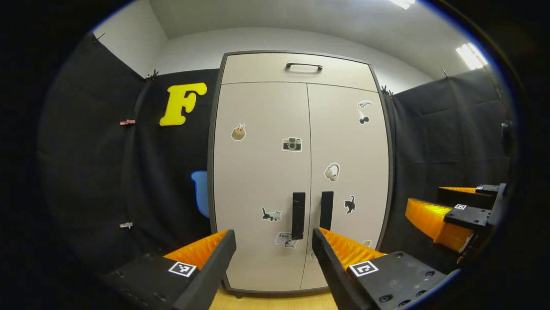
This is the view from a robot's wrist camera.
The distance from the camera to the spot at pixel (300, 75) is 43.8 centimetres.
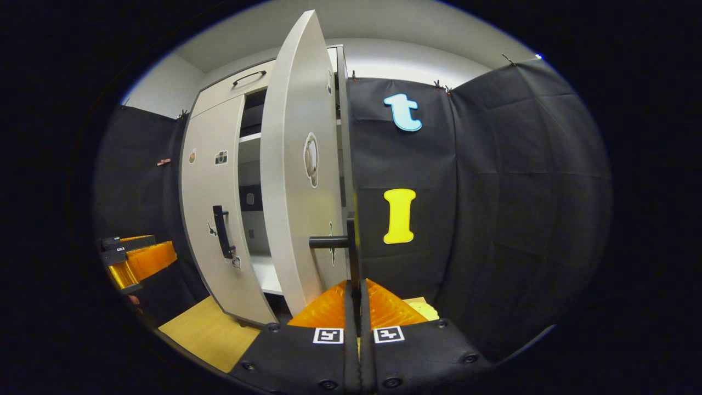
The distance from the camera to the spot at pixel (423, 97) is 51.8 centimetres.
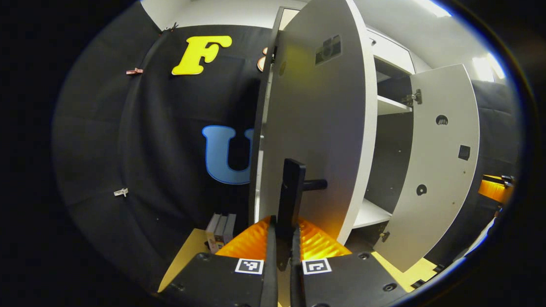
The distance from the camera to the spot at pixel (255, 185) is 33.0 centimetres.
